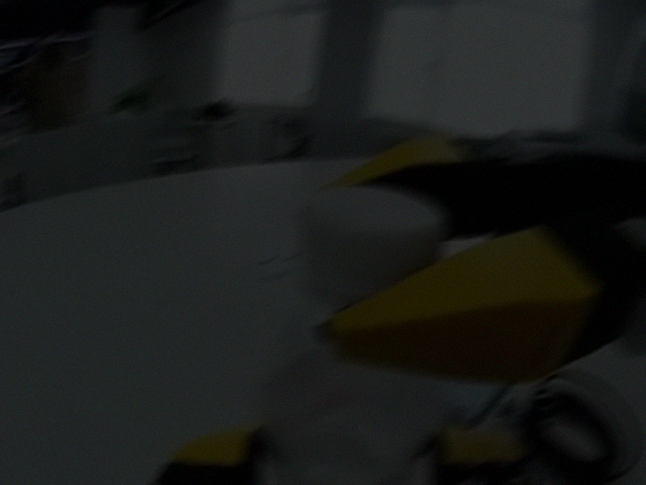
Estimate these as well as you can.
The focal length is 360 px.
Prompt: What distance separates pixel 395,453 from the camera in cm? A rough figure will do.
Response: 8 cm.

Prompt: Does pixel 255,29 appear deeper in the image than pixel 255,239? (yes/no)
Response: Yes.

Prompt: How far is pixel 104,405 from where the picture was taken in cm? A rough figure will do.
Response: 21 cm.

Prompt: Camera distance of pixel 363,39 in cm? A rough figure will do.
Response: 277 cm.

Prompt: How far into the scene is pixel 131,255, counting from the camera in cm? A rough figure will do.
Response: 43 cm.

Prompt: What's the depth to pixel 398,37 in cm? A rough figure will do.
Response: 264 cm.

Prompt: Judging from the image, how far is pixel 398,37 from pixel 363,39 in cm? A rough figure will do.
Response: 32 cm.

